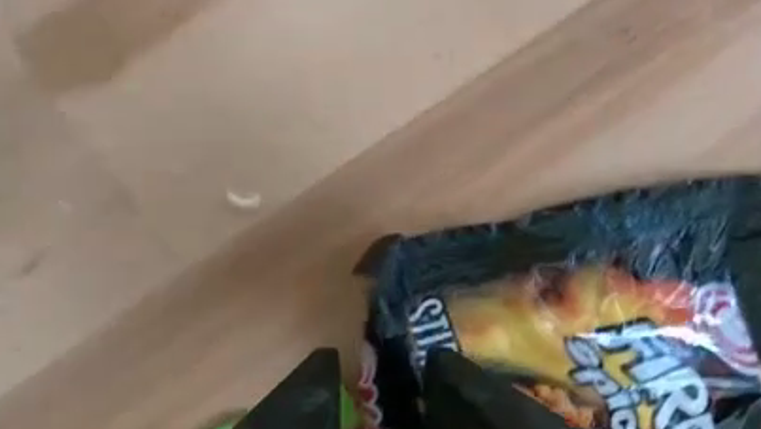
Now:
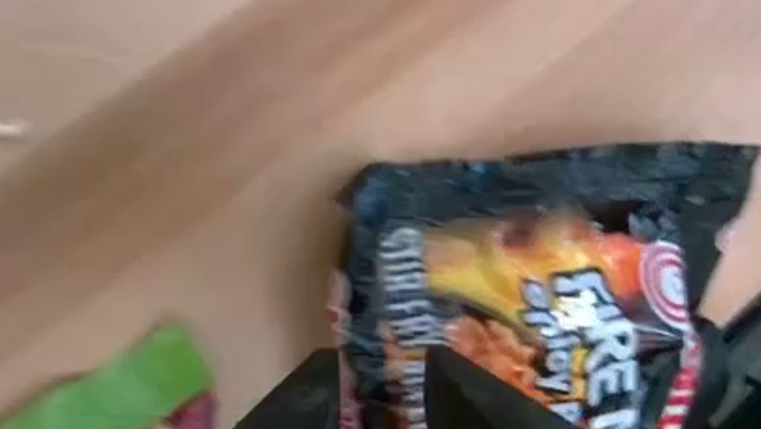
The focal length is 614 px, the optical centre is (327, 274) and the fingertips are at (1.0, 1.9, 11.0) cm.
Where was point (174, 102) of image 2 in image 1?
[376, 180]
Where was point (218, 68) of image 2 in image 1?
[414, 151]
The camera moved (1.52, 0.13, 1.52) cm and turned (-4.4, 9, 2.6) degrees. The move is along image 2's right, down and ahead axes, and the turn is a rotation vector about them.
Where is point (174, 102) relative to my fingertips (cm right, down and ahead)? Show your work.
In image 1: (376, 180)
Lens distortion: small
Without the rotation = (376, 180) rotated by (4.4, -9, -2.6) degrees = (274, 131)
Parallax in x = 274 - 174 = 100 px
Pixels from centre = 274 - 327 = -53 px
Depth = (focal length × move right - pixels from centre × move ahead) / parallax = (614 × 1.52 - (-53) × 1.52) / 100 = (933.28 - (-80.56)) / 100 = 1013.84 / 100 = 10.1 cm
Right of the camera = (x - centre x) × depth / focal length = (174 - 327) × 10.1 / 614 = -2.5 cm
Down from the camera = (y - centre y) × depth / focal length = (102 - 274) × 10.1 / 614 = -2.8 cm
From the fingertips = (right, down, depth) - fingertips = (-2.5, -2.8, 10.1) - (1.0, 1.9, 11.0) = (-3.5, -4.7, -0.9) cm
Between the fingers? no
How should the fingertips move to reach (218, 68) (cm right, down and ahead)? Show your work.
In image 1: (414, 151)
Lens distortion: small
Without the rotation = (414, 151) rotated by (4.4, -9, -2.6) degrees = (311, 101)
Parallax in x = 311 - 218 = 93 px
Pixels from centre = 311 - 327 = -16 px
Depth = (focal length × move right - pixels from centre × move ahead) / parallax = (614 × 1.52 - (-16) × 1.52) / 93 = (933.28 - (-24.32)) / 93 = 957.6 / 93 = 10.3 cm
Right of the camera = (x - centre x) × depth / focal length = (218 - 327) × 10.3 / 614 = -1.8 cm
Down from the camera = (y - centre y) × depth / focal length = (68 - 274) × 10.3 / 614 = -3.5 cm
From the fingertips = (right, down, depth) - fingertips = (-1.8, -3.5, 10.3) - (1.0, 1.9, 11.0) = (-2.8, -5.4, -0.7) cm
Between the fingers? no
